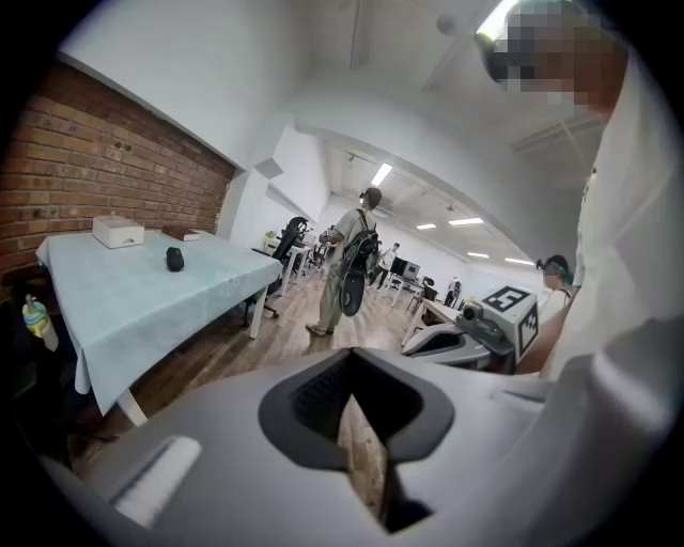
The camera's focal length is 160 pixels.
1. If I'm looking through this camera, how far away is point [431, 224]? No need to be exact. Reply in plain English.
It's 4.8 m away.
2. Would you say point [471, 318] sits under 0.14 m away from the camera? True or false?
false
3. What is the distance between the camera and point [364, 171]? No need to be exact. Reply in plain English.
About 3.8 m from the camera.
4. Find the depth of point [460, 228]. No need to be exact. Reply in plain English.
4.3 m from the camera.
